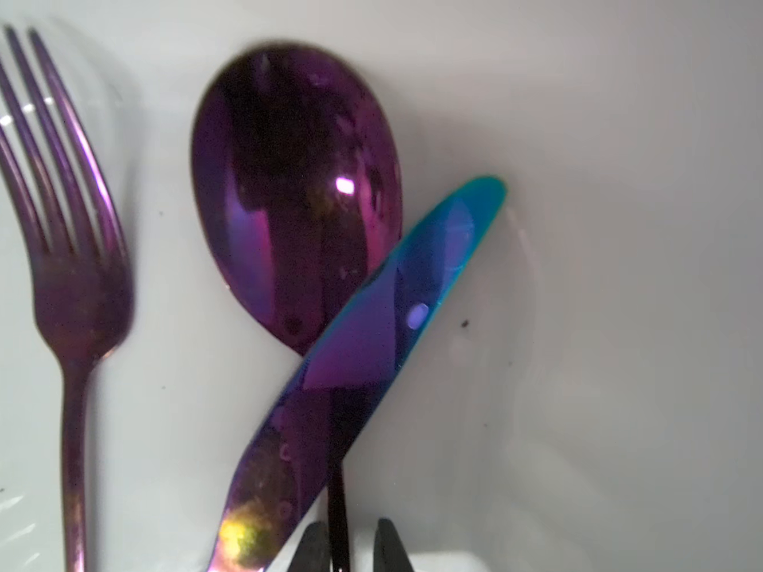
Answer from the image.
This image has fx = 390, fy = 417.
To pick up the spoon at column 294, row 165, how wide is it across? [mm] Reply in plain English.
The width of the spoon at column 294, row 165 is 43 mm.
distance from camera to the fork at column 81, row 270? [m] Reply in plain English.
Looking through the camera, the fork at column 81, row 270 is about 0.08 m away.
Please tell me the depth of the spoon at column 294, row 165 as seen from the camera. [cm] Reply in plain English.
The z-distance from the camera to the spoon at column 294, row 165 is 7 cm.
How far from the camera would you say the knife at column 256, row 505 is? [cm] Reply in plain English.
From where the picture was taken, the knife at column 256, row 505 is about 9 cm away.
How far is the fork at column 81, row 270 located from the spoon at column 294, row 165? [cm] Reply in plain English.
The real-world distance between the fork at column 81, row 270 and the spoon at column 294, row 165 is approximately 5 cm.
